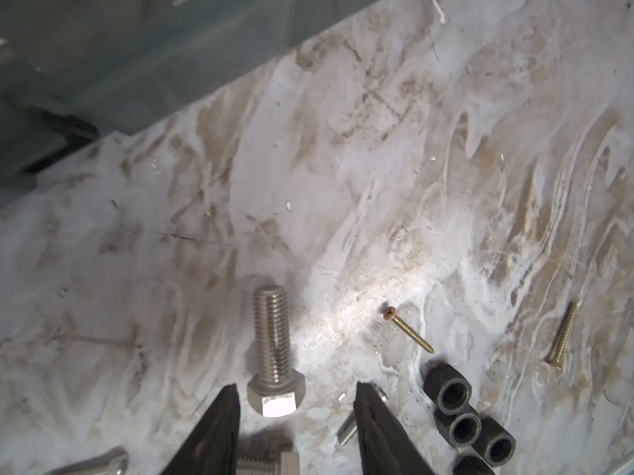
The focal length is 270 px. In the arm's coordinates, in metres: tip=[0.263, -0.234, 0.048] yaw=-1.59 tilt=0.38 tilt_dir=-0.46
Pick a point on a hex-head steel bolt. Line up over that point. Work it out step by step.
Hex-head steel bolt: pixel (273, 353)
Going straight down, the gripper lands at: (287, 362)
Offset right in the image ≈ -0.006 m
Offset up in the image ≈ 0.005 m
Image right, in the arm's axes = (cos(yaw), sin(yaw)) = (cos(-1.59), sin(-1.59)) = (-0.019, -1.000)
Image up, in the arm's axes = (-sin(yaw), cos(yaw)) = (1.000, -0.019)
Move = offset right * image right + offset up * image up = -0.006 * (-0.019, -1.000) + 0.005 * (1.000, -0.019) = (0.005, 0.006) m
Target = tip + move = (0.263, -0.234) + (0.005, 0.006) = (0.268, -0.228) m
Distance to move = sqrt(0.005^2 + 0.006^2) = 0.008 m
Lined up before moving (within 0.02 m)? 0.008 < 0.02, so yes
